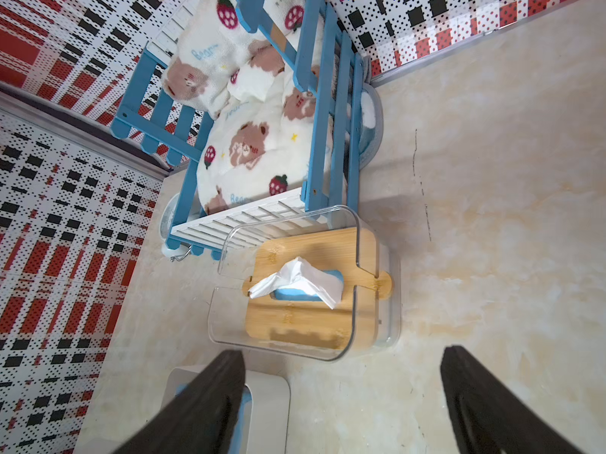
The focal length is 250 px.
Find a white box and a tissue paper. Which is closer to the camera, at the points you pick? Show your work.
White box: pixel (272, 389), depth ≈ 30.2 cm
Tissue paper: pixel (295, 279), depth ≈ 24.5 cm
Depths: 24.5 < 30.2
Closer to the camera: tissue paper
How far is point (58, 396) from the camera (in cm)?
59.0
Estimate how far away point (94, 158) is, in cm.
68.4
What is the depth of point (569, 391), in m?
0.195
